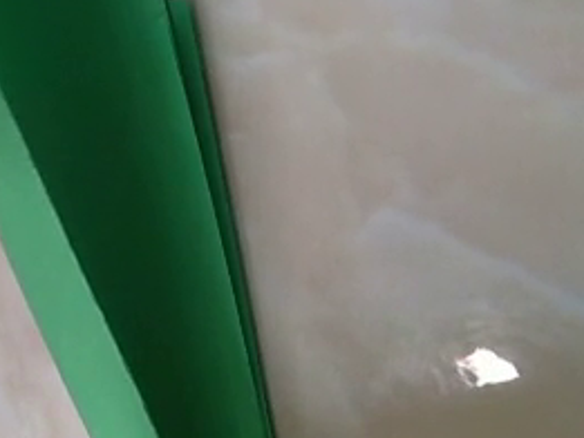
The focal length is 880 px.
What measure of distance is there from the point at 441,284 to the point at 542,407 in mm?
12

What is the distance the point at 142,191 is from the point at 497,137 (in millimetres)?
41

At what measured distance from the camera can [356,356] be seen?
7.9 cm

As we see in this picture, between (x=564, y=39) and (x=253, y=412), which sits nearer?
(x=564, y=39)

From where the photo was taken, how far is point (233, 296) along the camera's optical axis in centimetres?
8.7

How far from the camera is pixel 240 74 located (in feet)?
0.281

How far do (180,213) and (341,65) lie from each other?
2.4 centimetres

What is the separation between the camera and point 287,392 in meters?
0.086

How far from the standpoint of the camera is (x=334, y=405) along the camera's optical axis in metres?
0.081

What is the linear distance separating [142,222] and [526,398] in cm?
4.4

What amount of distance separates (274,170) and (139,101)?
1.8 cm

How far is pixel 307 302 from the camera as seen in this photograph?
8.3cm

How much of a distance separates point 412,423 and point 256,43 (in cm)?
3.7

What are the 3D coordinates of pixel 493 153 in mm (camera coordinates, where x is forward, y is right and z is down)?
(66, 14, -5)

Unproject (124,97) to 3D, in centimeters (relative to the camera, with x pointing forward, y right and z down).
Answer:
(9.2, -1.8, -1.3)

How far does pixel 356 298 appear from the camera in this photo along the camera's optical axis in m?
0.078

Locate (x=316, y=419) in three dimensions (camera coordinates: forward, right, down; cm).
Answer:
(8.4, 0.2, 1.9)

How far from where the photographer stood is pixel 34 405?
0.431 feet

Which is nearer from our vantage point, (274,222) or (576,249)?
(576,249)

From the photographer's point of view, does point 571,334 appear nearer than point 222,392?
Yes

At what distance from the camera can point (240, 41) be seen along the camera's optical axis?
8.5cm
